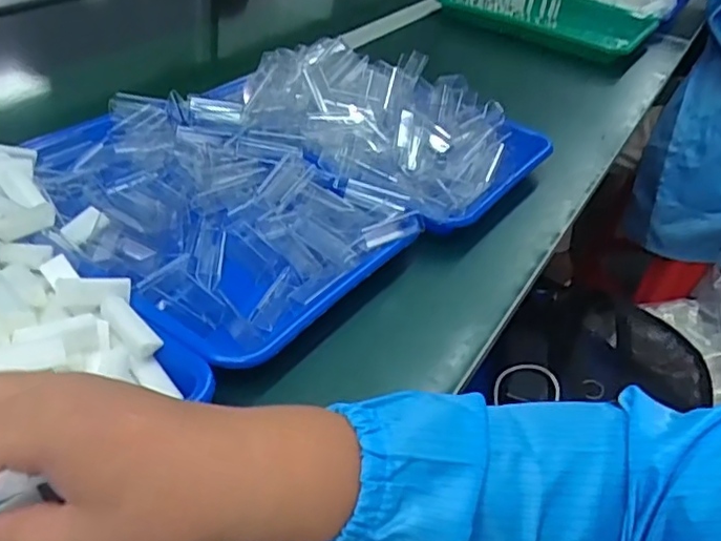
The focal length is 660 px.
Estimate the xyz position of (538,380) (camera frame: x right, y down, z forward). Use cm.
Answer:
(21.2, 13.2, 79.8)

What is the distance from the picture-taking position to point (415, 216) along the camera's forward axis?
0.556m

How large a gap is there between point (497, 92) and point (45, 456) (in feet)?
3.219

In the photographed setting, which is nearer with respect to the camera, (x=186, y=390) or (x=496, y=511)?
(x=496, y=511)

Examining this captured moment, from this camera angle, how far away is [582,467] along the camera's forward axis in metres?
0.338

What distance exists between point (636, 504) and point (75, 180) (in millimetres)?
481

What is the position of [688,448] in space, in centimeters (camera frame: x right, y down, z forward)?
(16.0, 8.7, 33.0)

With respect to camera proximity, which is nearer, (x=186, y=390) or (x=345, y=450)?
(x=345, y=450)

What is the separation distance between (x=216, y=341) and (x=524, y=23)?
0.862m

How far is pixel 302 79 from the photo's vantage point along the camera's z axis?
0.652 meters

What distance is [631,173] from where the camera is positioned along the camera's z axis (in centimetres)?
147.4

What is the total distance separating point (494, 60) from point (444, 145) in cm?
48.9

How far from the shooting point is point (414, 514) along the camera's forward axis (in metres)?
0.293

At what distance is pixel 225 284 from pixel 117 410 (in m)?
0.231

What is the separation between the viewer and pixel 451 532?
0.293m

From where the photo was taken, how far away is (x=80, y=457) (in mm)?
244

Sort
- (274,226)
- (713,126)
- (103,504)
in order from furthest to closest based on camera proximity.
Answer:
(713,126), (274,226), (103,504)

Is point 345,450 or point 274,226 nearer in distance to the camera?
point 345,450

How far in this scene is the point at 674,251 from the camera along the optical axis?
4.730 ft

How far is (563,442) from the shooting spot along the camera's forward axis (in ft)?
1.146

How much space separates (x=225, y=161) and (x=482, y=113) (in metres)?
0.265

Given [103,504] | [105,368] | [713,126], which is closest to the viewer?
[103,504]

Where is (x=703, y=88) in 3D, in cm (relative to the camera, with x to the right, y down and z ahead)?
(63.1, -33.4, 128.0)
